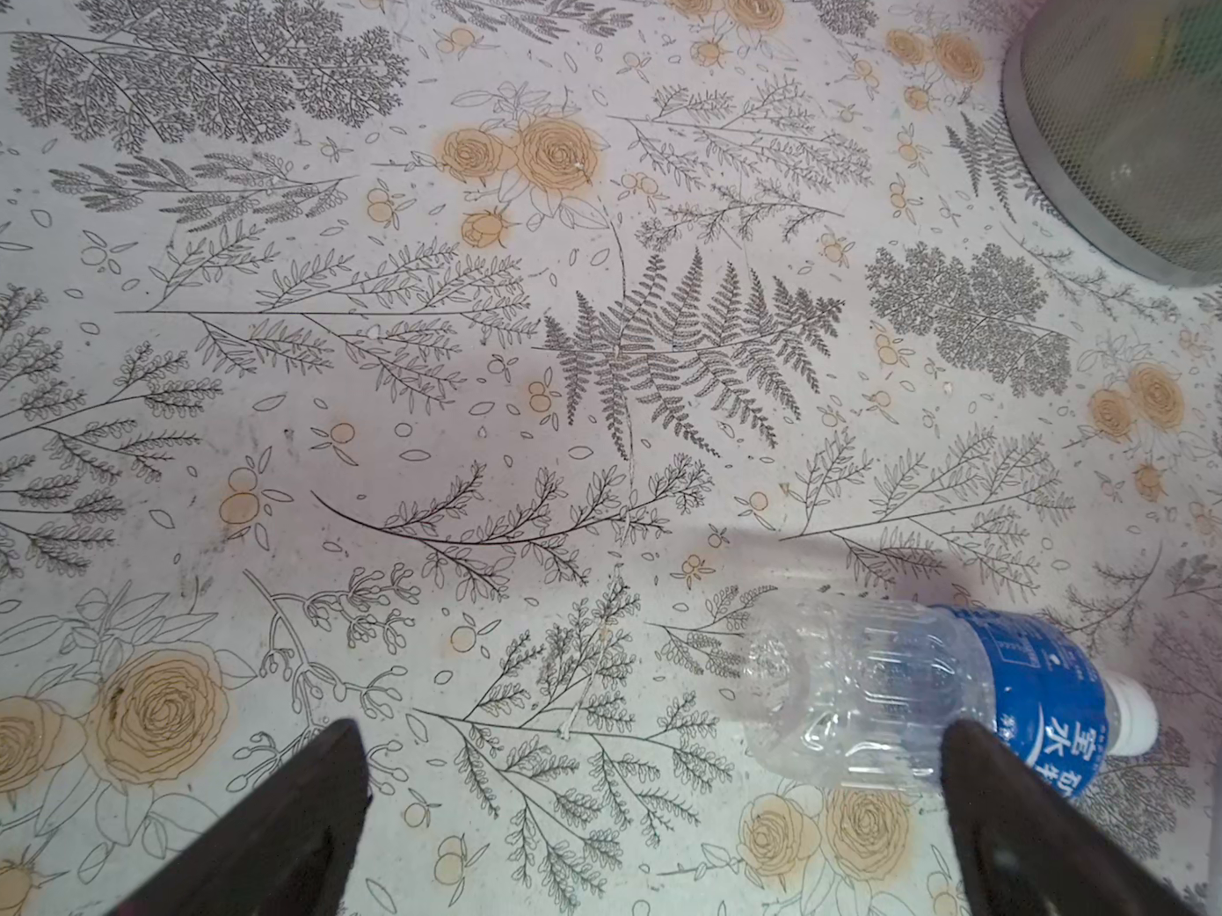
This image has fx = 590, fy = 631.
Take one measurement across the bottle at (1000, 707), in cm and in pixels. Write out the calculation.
Physical size ≈ 16.1 cm
Opposite edges: (739, 682), (1157, 723)
Size in pixels = sqrt((1157 - 739)^2 + (723 - 682)^2) = 420 px
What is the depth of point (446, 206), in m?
0.273
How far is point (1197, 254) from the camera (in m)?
0.339
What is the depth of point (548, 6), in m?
0.322
